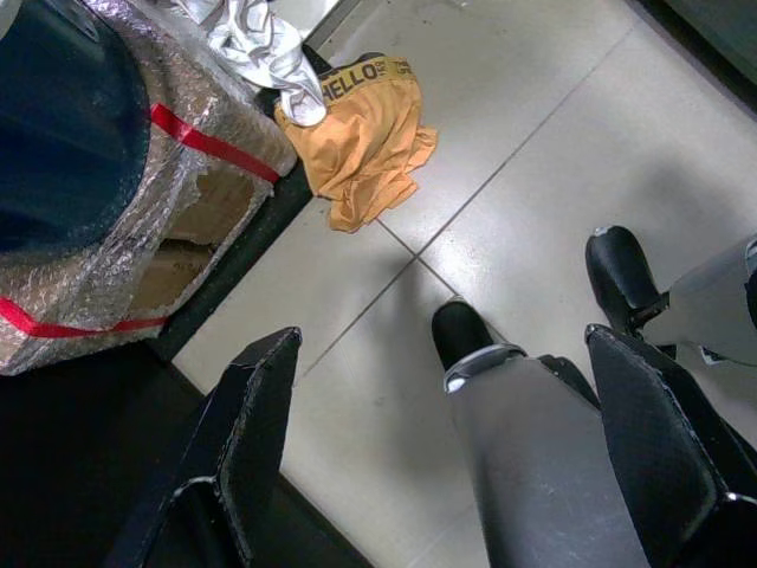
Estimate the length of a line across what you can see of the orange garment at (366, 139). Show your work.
Real size ≈ 18.0 cm
Endpoints: (331, 71), (399, 202)
Apparent size = √((399 − 331)² + (202 − 71)²) = 148 px
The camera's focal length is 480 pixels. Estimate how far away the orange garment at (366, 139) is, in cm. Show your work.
Depth = focal length × real size ÷ apparent size = 480 × 18.0 ÷ 148 = 58.4 cm
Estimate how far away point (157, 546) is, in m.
0.06
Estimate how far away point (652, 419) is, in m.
0.08
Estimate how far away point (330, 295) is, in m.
0.65
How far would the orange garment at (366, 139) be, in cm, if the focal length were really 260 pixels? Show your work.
Depth = focal length × real size ÷ apparent size = 260 × 18.0 ÷ 148 = 31.6 cm
